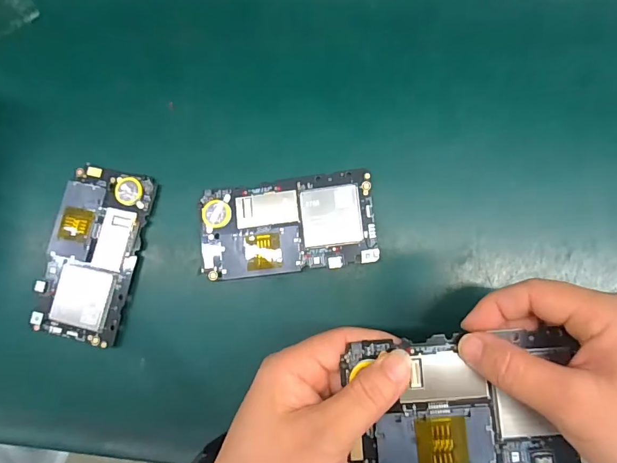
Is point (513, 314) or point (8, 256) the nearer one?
point (513, 314)

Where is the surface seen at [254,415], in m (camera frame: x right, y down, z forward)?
(-0.024, 0.085, 0.200)

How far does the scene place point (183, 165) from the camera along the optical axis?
13.02 inches

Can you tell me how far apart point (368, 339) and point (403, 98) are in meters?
0.186

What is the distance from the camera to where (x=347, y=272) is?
0.295m

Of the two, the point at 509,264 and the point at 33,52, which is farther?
the point at 33,52

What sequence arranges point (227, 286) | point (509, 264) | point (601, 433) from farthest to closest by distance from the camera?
1. point (227, 286)
2. point (509, 264)
3. point (601, 433)

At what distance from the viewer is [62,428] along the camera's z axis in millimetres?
323

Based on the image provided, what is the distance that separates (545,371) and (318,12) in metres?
0.287

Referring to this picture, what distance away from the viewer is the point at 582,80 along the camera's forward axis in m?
0.286

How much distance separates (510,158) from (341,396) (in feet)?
0.666

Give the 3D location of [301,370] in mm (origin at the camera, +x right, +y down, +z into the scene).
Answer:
(-3, 68, 210)

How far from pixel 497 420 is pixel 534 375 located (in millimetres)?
41

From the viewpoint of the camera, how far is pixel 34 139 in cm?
35.4

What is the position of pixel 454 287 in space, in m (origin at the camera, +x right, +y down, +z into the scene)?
(0.101, 0.038, 0.286)

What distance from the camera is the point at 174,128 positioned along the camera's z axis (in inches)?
13.29

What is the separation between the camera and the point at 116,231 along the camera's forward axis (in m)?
0.328

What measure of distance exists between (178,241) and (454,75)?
0.236 meters

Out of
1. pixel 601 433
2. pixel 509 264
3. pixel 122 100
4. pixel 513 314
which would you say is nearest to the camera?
pixel 601 433

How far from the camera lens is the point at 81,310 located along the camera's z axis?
0.324 m

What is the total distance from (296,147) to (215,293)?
0.398 feet

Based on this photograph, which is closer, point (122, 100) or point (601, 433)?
point (601, 433)

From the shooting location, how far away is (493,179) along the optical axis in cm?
29.1
